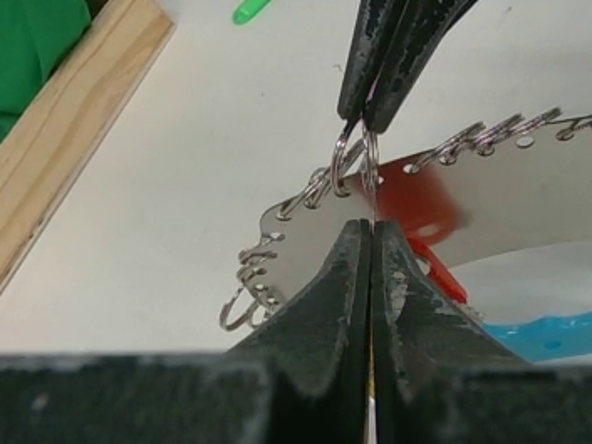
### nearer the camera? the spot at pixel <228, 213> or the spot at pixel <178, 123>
The spot at pixel <228, 213>

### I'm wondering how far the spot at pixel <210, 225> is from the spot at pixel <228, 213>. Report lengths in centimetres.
Approx. 1.3 centimetres

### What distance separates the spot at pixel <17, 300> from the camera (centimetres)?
Approx. 45.2 centimetres

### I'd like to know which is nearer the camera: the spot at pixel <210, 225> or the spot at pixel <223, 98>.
The spot at pixel <210, 225>

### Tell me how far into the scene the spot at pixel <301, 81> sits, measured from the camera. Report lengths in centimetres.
Approx. 42.9 centimetres

